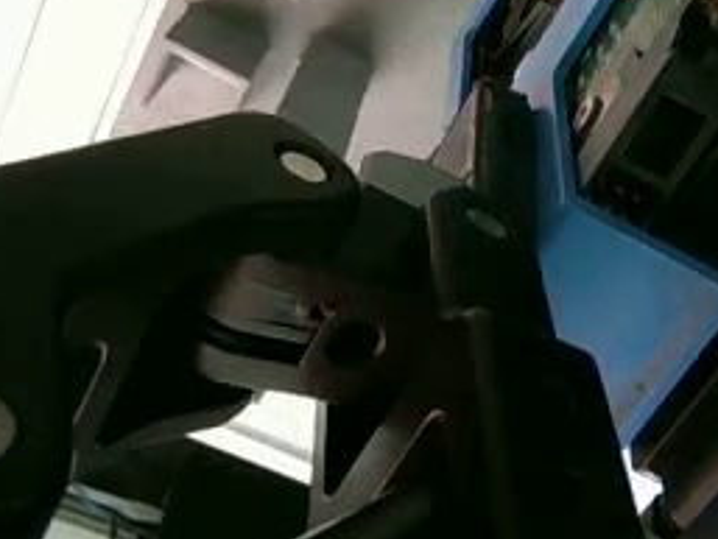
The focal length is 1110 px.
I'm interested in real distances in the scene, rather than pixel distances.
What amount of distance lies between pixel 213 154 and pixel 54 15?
0.43 meters

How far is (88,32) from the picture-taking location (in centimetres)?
50.8

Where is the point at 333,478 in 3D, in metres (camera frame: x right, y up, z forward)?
(-0.002, -0.020, 0.108)

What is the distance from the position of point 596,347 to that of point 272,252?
4.3 cm

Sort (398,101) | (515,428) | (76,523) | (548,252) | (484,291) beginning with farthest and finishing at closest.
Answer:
1. (76,523)
2. (398,101)
3. (548,252)
4. (484,291)
5. (515,428)

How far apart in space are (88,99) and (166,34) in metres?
0.08

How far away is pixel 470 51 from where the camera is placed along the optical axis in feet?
0.73

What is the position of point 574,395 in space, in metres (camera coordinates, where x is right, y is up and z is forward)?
(0.018, -0.010, 0.090)

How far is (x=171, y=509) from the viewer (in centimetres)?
141.3

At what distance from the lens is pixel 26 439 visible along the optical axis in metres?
0.07

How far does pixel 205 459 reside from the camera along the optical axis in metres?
1.52

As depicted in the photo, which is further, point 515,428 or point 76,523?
point 76,523

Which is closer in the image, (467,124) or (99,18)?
(467,124)

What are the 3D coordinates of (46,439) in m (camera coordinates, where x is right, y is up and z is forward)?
(-0.020, -0.011, 0.074)

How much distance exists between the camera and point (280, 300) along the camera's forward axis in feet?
0.35

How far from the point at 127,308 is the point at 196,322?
1.2cm

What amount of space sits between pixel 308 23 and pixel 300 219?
1.290 ft

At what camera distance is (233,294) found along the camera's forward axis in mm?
106

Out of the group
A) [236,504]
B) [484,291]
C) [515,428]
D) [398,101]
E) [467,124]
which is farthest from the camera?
[236,504]

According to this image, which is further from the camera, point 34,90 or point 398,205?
point 34,90

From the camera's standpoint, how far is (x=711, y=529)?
11.7 cm

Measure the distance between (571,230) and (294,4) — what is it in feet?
1.23

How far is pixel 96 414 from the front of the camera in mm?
97
